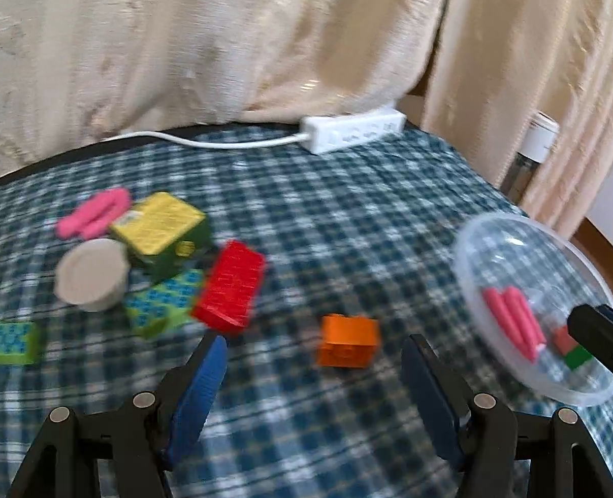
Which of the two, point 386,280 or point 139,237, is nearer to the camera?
point 139,237

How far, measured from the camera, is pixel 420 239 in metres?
0.29

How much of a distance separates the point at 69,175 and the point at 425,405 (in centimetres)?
44.3

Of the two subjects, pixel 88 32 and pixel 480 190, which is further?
pixel 480 190

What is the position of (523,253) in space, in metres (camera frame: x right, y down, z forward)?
(0.255, 0.004, 0.303)

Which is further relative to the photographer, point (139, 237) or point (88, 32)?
point (88, 32)

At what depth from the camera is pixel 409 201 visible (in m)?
0.34

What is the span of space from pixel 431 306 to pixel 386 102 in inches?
12.06

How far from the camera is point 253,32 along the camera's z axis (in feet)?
0.97

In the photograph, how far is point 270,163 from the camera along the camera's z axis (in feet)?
1.20

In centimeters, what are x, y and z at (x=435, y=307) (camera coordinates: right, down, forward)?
(10.4, 4.7, 23.4)

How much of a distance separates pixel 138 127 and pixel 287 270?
0.33m

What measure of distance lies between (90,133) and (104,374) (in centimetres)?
36.5

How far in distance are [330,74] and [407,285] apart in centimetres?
31.3

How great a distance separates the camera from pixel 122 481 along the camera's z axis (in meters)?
0.04

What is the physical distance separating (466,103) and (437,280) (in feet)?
1.45

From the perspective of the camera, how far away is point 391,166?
15.62 inches

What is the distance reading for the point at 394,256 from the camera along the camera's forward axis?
0.27m

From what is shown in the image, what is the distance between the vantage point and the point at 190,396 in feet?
0.25

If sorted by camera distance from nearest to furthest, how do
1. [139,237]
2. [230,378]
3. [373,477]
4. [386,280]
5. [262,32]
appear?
[373,477] → [230,378] → [139,237] → [386,280] → [262,32]

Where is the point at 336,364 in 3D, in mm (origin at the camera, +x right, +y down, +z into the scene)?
(19, 73, 189)

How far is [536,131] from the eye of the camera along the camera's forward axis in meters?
0.47

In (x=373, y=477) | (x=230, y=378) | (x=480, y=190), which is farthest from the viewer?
(x=480, y=190)
